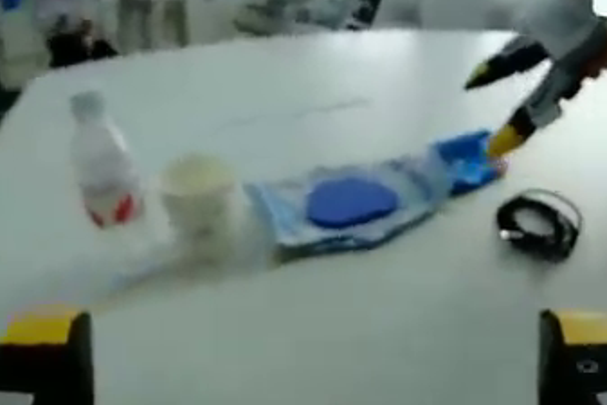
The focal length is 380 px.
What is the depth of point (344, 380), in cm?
23.9
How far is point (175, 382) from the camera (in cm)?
22.8
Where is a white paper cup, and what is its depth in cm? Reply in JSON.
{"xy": [197, 186], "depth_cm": 31.5}
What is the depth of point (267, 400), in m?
0.22
